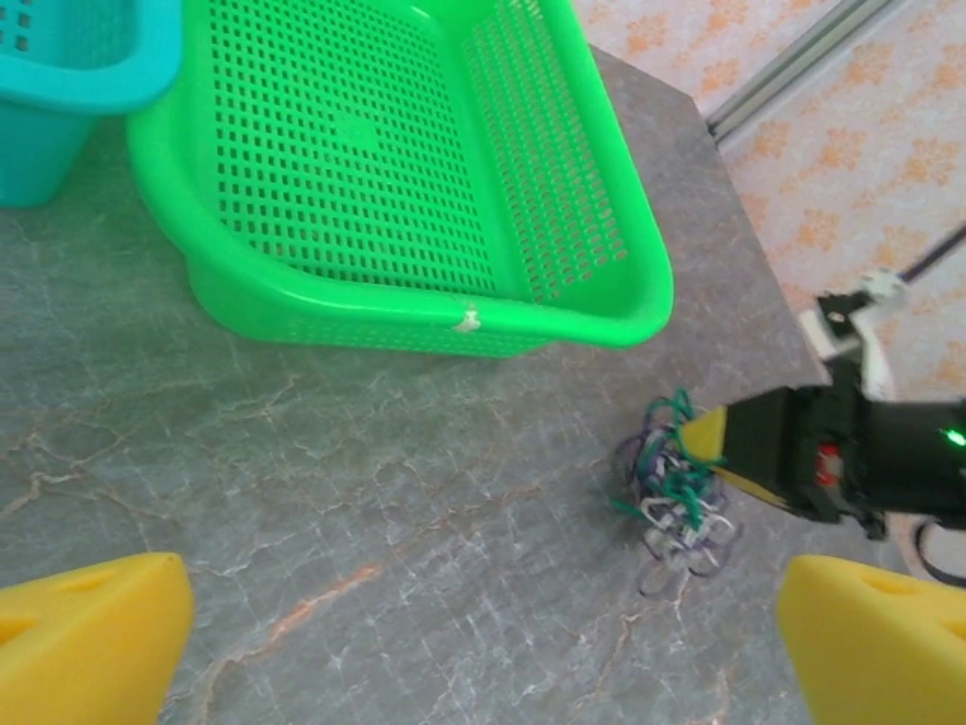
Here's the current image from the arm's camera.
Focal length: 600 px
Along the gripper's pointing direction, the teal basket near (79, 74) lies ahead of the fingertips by 11.5 cm.
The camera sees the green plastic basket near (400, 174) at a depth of 37.6 cm.
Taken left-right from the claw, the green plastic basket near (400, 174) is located 5.4 cm to the left.
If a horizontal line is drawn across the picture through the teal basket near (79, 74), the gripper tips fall below it.
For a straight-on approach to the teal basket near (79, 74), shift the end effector 11.5 cm to the left and 7.3 cm up.
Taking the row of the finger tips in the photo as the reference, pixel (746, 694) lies below it.
